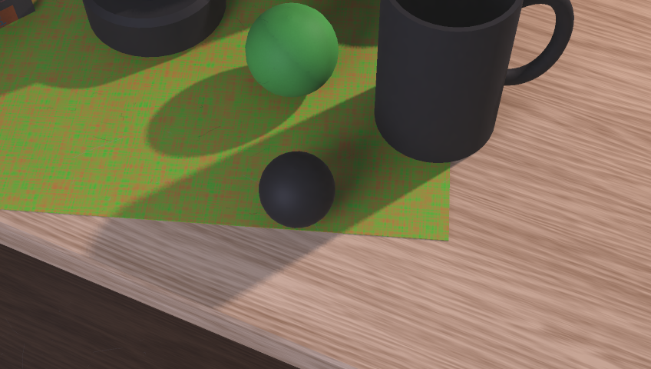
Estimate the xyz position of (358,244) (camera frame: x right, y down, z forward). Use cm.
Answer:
(1.9, 3.4, 53.4)

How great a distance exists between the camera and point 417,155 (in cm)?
56.1

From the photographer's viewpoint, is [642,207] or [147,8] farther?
[147,8]

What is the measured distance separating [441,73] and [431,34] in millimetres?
29

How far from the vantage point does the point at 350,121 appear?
582 mm

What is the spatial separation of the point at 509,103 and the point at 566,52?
5.8 centimetres

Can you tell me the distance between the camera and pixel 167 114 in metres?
0.586

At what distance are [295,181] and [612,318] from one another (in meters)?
0.185

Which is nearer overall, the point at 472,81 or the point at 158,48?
the point at 472,81

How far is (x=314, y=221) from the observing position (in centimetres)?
52.2

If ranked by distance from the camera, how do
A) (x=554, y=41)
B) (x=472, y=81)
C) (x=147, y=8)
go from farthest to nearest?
(x=147, y=8) → (x=554, y=41) → (x=472, y=81)

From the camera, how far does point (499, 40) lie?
486 mm

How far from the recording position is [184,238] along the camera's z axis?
537mm

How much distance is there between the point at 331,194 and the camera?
0.519 m

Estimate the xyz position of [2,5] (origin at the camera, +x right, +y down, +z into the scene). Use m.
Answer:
(-0.210, -0.116, 0.615)

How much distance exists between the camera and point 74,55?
0.614 m

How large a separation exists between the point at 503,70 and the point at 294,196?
0.133 metres
